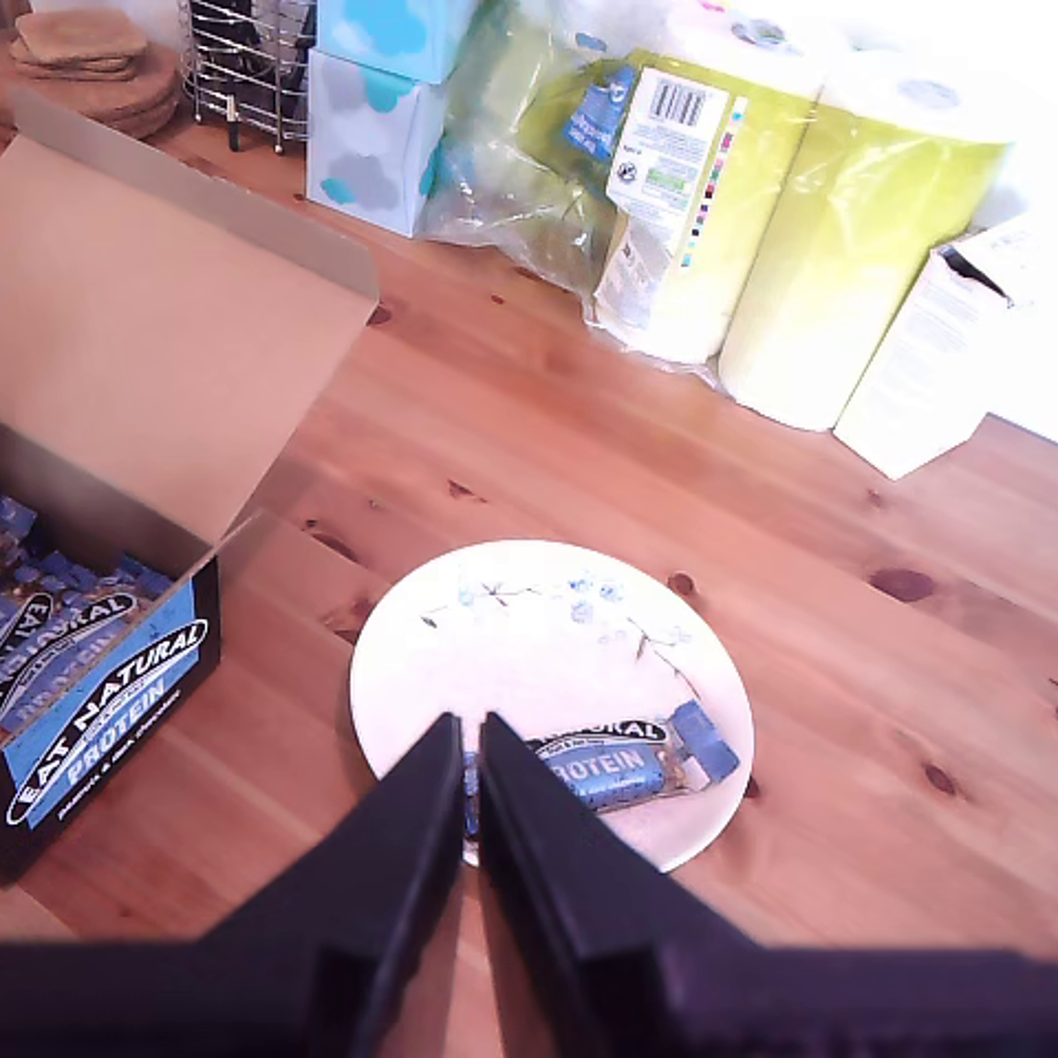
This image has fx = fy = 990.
Does the box located at <378, 122> measure wider than 20 cm across? Answer in JSON. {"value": false}
Need the closer of the plate and the box located at <378, 122> to the camera. Answer in JSON. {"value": "plate"}
